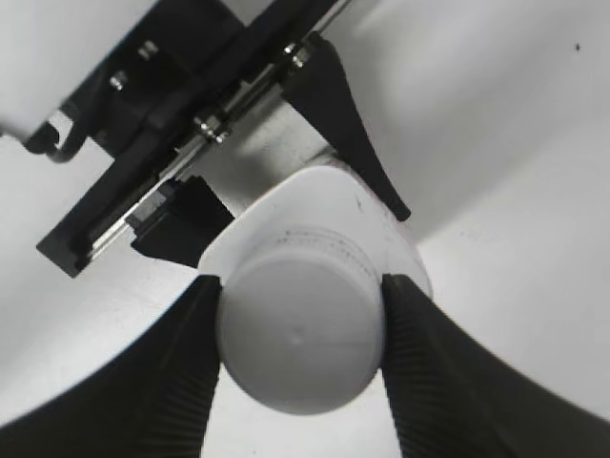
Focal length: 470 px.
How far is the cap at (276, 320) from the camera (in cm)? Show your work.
Physical span ~ 3.4 cm
Endpoints: (217, 320), (383, 320)
Span in the image = 383 - 217 = 166 px
Depth = focal length * physical span / span in the image = 470 * 3.4 / 166 = 9.6 cm
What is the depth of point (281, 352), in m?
0.10
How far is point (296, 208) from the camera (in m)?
0.12
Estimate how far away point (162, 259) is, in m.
0.16
